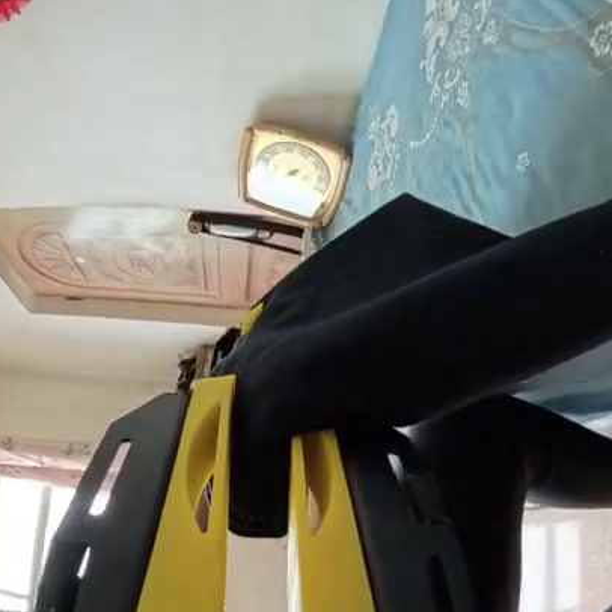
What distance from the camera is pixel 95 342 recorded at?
2903 millimetres

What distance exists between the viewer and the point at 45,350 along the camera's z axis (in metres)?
3.041

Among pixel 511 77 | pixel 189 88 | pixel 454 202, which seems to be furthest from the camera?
pixel 189 88

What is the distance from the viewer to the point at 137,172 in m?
1.513

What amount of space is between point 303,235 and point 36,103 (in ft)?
3.703

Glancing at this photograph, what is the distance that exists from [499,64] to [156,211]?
1591mm

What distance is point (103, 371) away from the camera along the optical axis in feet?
11.009

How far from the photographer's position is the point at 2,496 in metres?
3.076

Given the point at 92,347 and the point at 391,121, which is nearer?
the point at 391,121

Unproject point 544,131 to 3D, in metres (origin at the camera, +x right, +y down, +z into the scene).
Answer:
(0.249, -0.190, 0.397)

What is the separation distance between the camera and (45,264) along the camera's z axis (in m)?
2.140

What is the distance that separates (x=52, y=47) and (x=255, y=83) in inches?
24.44

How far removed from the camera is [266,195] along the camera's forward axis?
1569mm

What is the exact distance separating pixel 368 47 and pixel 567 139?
3.104 feet

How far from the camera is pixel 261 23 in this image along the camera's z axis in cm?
104.4

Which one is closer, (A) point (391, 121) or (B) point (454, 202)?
(B) point (454, 202)

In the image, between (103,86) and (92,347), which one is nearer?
(103,86)

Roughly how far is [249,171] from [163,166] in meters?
0.323

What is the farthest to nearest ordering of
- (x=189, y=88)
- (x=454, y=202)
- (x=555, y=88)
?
(x=189, y=88), (x=454, y=202), (x=555, y=88)

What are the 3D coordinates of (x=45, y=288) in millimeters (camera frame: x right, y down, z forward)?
(-1638, -171, 2394)

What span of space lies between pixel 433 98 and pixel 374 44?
1.696 feet

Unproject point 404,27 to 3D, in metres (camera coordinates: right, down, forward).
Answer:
(0.234, -0.639, 0.868)

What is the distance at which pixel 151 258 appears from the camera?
2156 millimetres
